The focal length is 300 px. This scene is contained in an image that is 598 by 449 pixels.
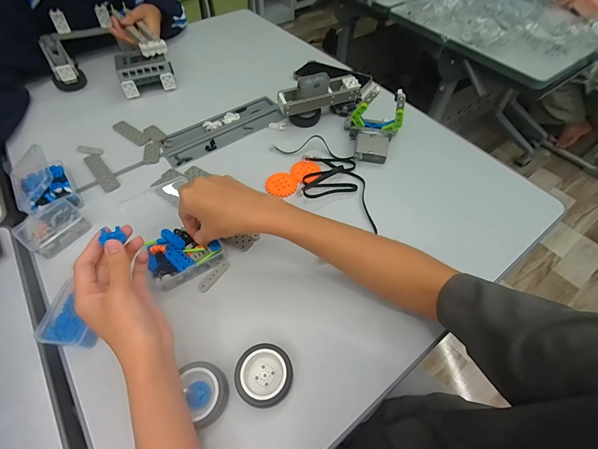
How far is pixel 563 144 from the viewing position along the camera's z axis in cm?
140.8

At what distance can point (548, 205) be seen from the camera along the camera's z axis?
497mm

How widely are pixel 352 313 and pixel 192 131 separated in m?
0.44

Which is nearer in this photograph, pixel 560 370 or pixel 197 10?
pixel 560 370

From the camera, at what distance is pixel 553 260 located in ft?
3.58

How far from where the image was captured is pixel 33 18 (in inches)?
23.98

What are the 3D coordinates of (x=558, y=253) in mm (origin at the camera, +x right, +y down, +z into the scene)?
(974, 108, 1112)

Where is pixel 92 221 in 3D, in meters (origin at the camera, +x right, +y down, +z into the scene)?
(-0.309, -0.004, 0.443)

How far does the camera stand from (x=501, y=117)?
4.339ft

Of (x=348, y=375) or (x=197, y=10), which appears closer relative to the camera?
(x=348, y=375)

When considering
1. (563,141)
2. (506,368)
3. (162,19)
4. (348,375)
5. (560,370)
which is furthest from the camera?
(563,141)

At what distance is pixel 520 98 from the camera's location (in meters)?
1.33

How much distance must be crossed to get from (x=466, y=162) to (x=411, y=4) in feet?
1.96

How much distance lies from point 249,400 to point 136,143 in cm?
46.9

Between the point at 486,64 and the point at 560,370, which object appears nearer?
the point at 560,370

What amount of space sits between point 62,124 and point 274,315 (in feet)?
1.87

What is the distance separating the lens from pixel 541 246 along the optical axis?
1111mm

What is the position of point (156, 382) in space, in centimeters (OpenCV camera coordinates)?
(-12.4, 13.7, 25.7)

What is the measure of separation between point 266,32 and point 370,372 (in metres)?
0.89

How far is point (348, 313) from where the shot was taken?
367mm

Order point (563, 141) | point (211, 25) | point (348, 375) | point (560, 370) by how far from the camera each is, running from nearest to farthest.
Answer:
point (560, 370) → point (348, 375) → point (211, 25) → point (563, 141)

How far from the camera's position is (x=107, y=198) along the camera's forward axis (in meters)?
0.47

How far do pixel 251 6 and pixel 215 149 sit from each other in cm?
195.7
